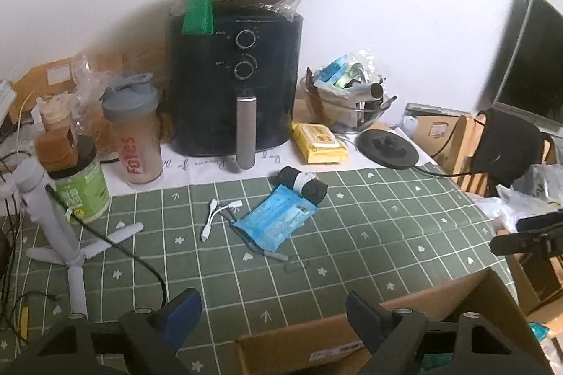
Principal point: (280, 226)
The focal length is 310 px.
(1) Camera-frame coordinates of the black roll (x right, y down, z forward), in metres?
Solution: (0.057, -0.058, 0.523)
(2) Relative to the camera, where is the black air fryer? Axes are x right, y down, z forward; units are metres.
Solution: (-0.064, -0.234, 0.481)
